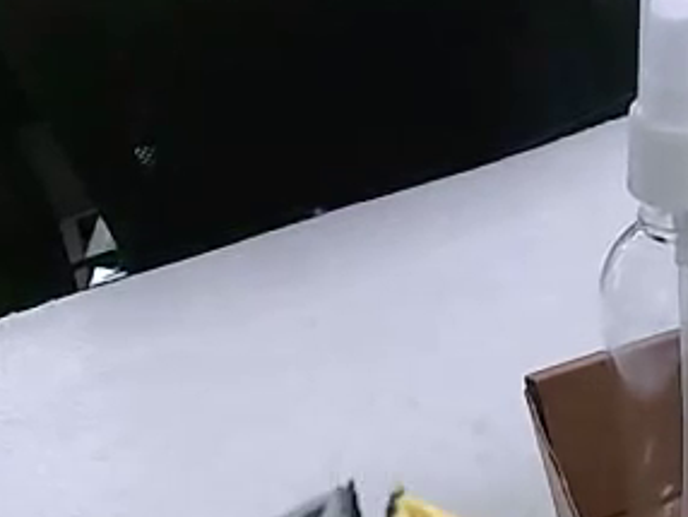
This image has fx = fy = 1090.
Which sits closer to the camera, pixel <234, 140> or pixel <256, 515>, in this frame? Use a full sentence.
In the depth comparison of pixel <234, 140> and pixel <256, 515>, the closer one is pixel <256, 515>.
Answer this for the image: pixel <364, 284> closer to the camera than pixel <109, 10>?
Yes
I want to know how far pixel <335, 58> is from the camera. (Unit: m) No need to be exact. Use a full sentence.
The depth of pixel <335, 58> is 0.67 m.
